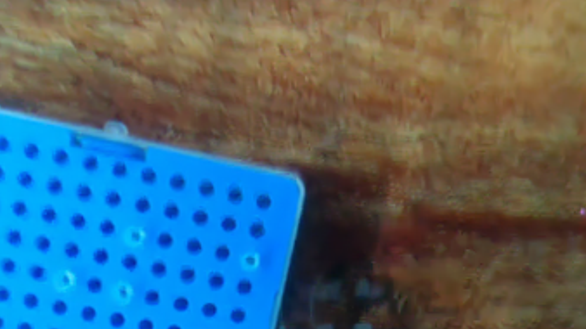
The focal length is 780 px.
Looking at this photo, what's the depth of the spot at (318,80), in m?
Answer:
0.272
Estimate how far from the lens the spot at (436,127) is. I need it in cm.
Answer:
27.0
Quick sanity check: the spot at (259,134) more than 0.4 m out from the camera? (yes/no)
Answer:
no
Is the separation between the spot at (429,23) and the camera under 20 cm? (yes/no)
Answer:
no
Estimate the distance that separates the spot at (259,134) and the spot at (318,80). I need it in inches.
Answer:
1.1
